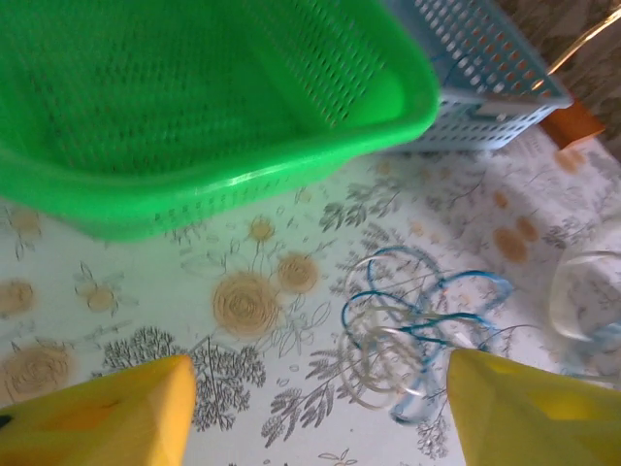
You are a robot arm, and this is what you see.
Ranking the point at <432, 135> and the point at <445, 67> by distance from the camera, which comes out farther? Reply in plain English.
I think the point at <445, 67>.

How far does the floral-patterned bench at pixel <146, 311> lie from the point of view of this shot? Reply in plain English.
203 millimetres, roughly.

Please tell me the depth of the point at <440, 209> as seen from the camera. Reply in plain English.
I'd estimate 340 millimetres.

Check whether the distance from the camera to the point at <247, 37> exceeds 800 millimetres.
No

Determine whether the point at <234, 317> is positioned farther from the camera than the point at <281, 123>.
No

How far back from the lens is the point at <371, 336>? Reply in plain English.
Close to 249 millimetres.

Any idea how far the floral-patterned bench at pixel <146, 311> is from the point at <281, 123>? Reply in plain English.
approx 182 millimetres

